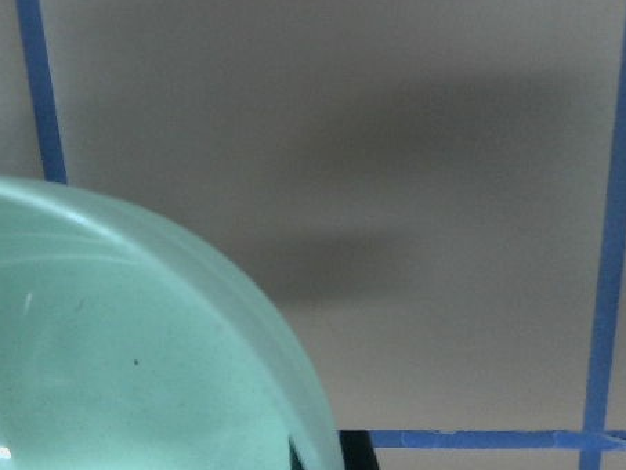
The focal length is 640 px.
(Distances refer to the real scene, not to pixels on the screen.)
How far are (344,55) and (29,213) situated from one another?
0.138 metres

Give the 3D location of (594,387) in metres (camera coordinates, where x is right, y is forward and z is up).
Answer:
(0.121, 0.282, -0.066)

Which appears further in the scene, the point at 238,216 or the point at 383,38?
the point at 238,216

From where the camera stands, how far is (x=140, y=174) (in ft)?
0.869

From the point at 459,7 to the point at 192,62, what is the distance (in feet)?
0.340

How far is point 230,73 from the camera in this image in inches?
9.92

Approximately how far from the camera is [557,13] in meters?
0.242

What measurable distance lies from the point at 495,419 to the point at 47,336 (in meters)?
0.198

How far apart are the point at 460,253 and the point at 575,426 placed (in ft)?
0.314

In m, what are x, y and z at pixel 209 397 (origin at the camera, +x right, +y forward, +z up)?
(-0.029, 0.178, -0.046)

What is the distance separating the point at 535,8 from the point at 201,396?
0.600 ft

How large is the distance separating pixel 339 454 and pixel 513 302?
0.157m

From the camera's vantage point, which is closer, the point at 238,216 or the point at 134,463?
the point at 134,463

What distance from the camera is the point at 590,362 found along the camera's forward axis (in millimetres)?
279

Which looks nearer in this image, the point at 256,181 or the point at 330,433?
the point at 330,433

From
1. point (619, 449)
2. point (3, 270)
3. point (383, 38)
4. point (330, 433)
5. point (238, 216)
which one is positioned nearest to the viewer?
point (330, 433)

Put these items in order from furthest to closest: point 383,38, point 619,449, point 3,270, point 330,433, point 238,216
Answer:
1. point 619,449
2. point 238,216
3. point 383,38
4. point 3,270
5. point 330,433

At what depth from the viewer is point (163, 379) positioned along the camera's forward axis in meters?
0.180

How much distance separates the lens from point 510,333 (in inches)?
10.92

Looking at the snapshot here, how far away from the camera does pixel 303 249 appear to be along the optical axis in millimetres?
271

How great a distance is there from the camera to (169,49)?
0.250m

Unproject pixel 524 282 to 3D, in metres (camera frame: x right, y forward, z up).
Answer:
(0.088, 0.271, -0.020)

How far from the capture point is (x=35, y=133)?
10.30 inches
